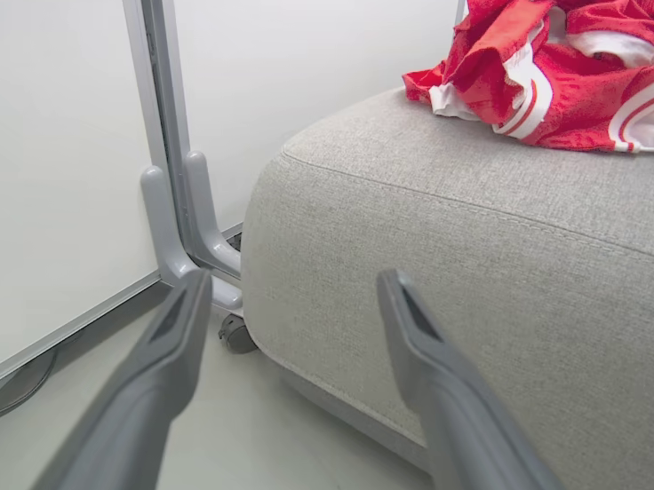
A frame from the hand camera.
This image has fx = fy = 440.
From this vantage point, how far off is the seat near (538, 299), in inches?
10.8 inches
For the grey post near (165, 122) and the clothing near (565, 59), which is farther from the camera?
the grey post
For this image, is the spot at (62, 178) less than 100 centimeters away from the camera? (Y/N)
Y
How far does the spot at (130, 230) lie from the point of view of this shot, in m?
0.597 meters
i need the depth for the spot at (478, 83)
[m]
0.330 meters
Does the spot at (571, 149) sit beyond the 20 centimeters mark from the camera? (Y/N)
Y
